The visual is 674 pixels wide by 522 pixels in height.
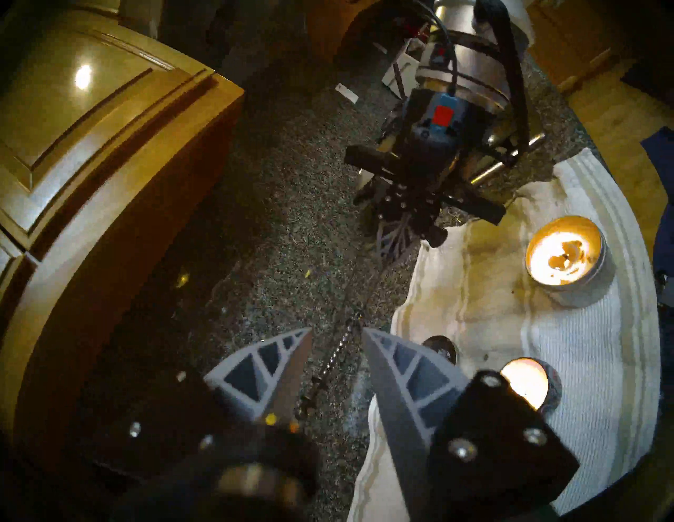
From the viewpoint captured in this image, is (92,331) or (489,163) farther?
(489,163)

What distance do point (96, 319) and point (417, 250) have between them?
1.981 feet

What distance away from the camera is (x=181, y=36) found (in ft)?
1.427

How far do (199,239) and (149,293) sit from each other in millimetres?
164

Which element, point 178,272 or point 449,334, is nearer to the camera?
point 449,334

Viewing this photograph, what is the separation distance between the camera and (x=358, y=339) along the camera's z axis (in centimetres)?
56.2

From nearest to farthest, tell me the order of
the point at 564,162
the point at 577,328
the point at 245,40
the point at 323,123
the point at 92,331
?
the point at 577,328 → the point at 564,162 → the point at 92,331 → the point at 245,40 → the point at 323,123

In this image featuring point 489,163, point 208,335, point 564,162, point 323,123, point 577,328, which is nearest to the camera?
point 577,328

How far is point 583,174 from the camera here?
26.6 cm

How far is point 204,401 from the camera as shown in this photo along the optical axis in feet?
0.215

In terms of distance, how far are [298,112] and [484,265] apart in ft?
2.816

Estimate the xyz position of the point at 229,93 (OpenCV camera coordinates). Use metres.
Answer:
(-0.195, -0.308, 0.427)

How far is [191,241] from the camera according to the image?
1.900 ft

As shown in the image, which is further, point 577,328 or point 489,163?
point 489,163

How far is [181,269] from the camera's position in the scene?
54.8cm

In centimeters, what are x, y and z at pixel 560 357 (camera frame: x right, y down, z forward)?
(21.8, 9.3, 21.3)

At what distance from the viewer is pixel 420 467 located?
2.26 inches

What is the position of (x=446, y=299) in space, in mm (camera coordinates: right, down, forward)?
(174, 59, 395)

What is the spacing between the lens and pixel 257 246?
658 mm

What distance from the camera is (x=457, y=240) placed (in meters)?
0.430

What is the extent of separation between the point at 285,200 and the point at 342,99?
64.6 centimetres

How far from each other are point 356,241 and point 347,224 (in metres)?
0.064
